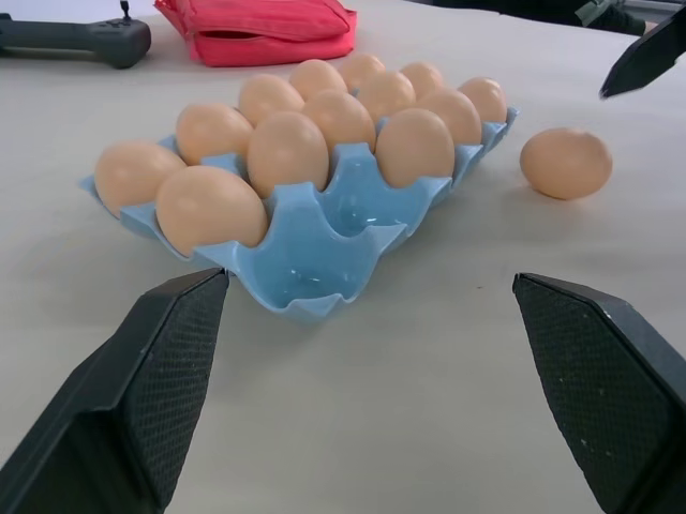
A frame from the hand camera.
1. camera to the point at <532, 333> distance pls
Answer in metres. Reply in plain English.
Around 0.095 meters.
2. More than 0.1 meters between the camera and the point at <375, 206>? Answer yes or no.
Yes.
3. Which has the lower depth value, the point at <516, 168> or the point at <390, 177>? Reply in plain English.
I'd say the point at <390, 177>.
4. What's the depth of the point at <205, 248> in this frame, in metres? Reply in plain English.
Around 0.153 meters.
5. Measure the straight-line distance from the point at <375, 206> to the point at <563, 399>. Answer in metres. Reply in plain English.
My estimate is 0.134 meters.
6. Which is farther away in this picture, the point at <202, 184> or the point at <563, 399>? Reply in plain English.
the point at <202, 184>
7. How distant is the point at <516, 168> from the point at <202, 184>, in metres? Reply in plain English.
The distance is about 0.206 meters.
